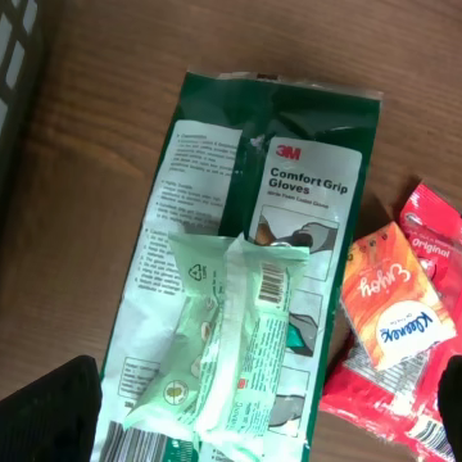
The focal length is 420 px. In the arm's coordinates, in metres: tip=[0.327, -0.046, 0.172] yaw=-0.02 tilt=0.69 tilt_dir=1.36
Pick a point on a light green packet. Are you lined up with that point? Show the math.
Light green packet: at (207, 398)
Going straight down, the gripper lands at: (225, 348)
Offset right in the image ~ -0.008 m
Offset up in the image ~ -0.025 m
Image right, in the arm's axes = (cos(yaw), sin(yaw)) = (cos(-0.02), sin(-0.02)) = (1.000, -0.020)
Image up, in the arm's axes = (-sin(yaw), cos(yaw)) = (0.020, 1.000)
Move = offset right * image right + offset up * image up = -0.008 * (1.000, -0.020) + (-0.025) * (0.020, 1.000) = (-0.009, -0.025) m
Target = tip + move = (0.327, -0.046) + (-0.009, -0.025) = (0.318, -0.071) m
Distance to move = sqrt((-0.009)**2 + (-0.025)**2) = 0.027 m
Lined up (within 0.02 m)? 0.027 >= 0.02, so no
